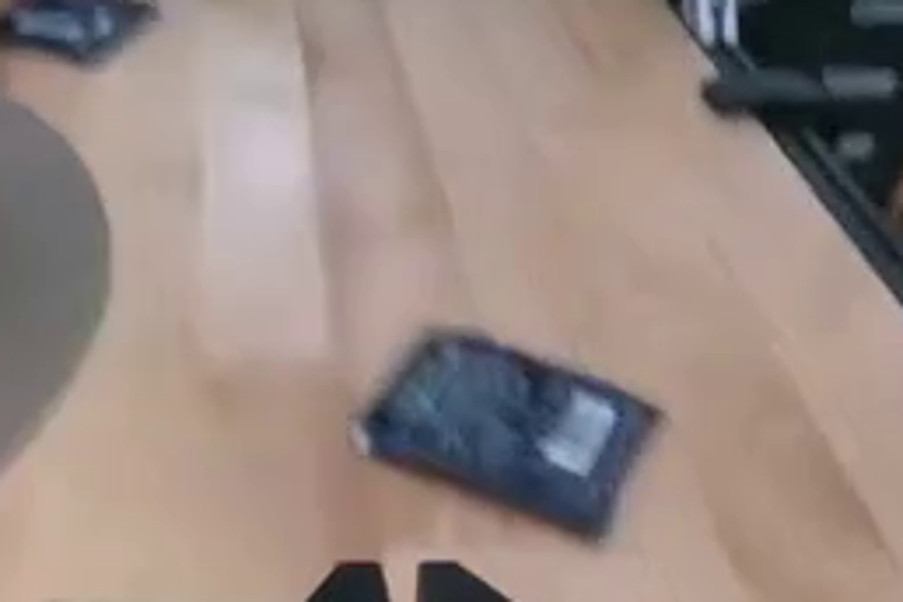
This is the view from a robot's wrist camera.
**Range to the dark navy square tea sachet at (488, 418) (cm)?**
32.8 cm

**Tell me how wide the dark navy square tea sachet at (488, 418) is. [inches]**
2.9 in

